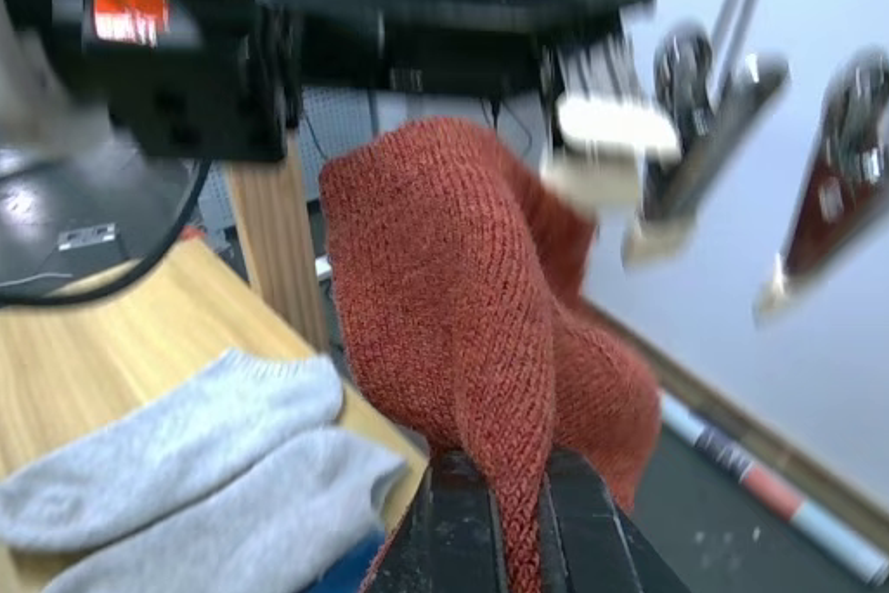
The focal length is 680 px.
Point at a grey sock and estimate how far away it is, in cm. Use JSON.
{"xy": [168, 453], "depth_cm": 37.2}
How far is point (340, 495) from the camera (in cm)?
34.3
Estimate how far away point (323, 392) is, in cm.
40.8
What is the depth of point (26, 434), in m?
0.395
